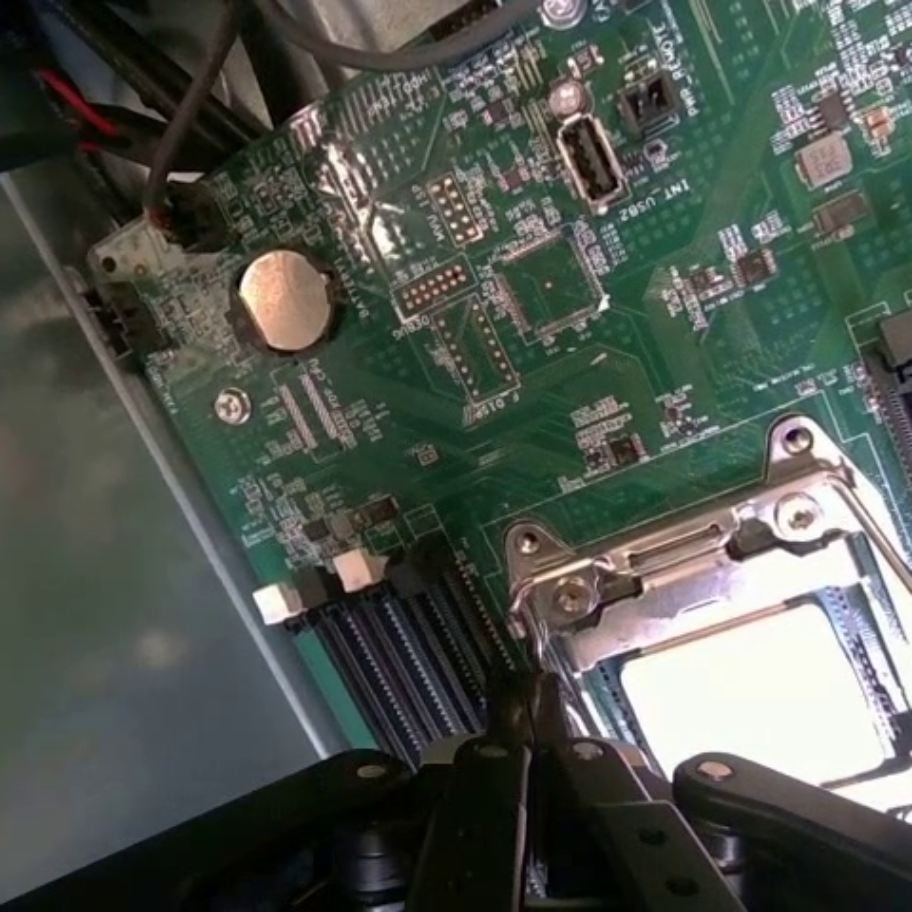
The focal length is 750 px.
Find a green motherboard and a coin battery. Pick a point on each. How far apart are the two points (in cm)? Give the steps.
Green motherboard: pixel (485, 380), depth ≈ 15.1 cm
Coin battery: pixel (287, 301), depth ≈ 15.0 cm
Gap across the image ≈ 4.3 cm
Depth gap = 15.1 - 15.0 = 0.1 cm
Distance = √(gap across the image² + depth gap²) = √(4.3² + 0.1²) = 4.3 cm
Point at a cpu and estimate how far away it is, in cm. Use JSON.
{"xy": [766, 694], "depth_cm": 14.7}
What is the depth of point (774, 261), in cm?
13.3
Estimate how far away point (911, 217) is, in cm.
12.7
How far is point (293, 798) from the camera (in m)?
0.094
